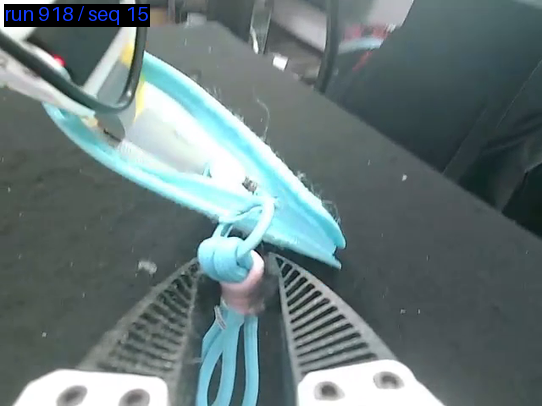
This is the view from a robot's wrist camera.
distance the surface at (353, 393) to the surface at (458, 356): 24 cm
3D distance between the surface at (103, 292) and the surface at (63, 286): 3 cm
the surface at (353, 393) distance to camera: 8 cm
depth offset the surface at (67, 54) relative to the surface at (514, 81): -43 cm
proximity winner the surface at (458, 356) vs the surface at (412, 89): the surface at (458, 356)
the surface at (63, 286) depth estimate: 26 cm
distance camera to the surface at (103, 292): 26 cm
